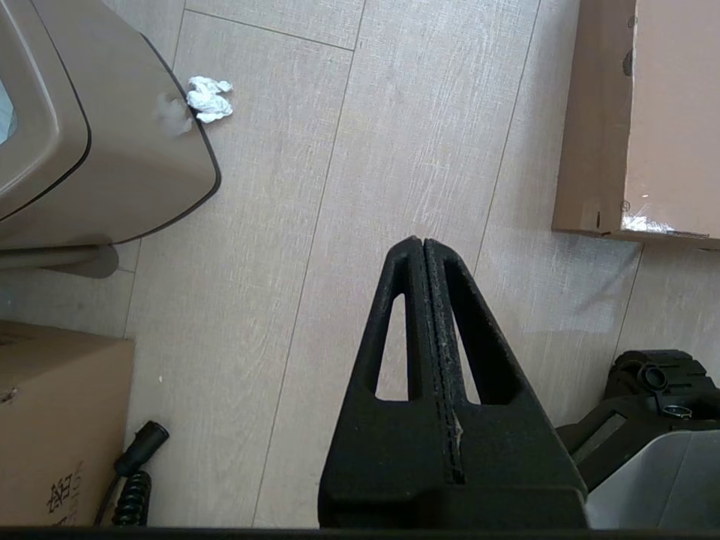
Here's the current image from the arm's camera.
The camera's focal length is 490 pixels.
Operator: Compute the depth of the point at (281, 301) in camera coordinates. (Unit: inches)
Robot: 26.0
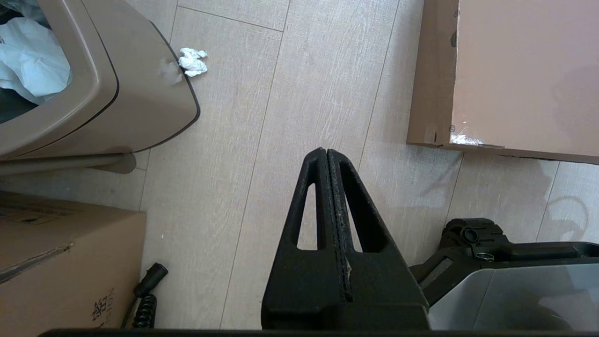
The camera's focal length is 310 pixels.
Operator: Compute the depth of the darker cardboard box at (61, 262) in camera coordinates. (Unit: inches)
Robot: 16.9
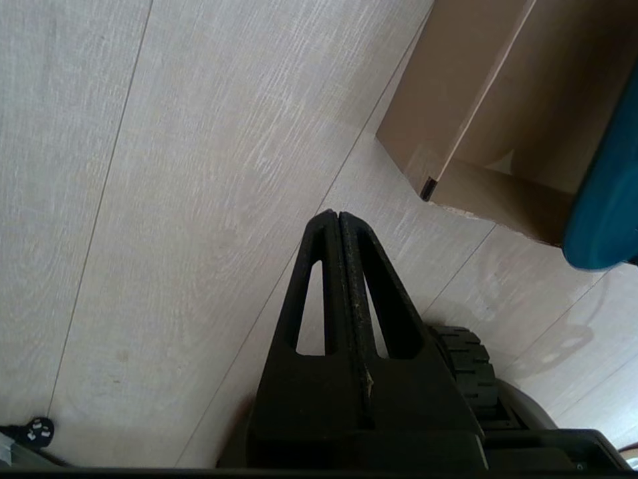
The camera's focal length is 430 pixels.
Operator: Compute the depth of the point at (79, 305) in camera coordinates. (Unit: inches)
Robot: 19.7
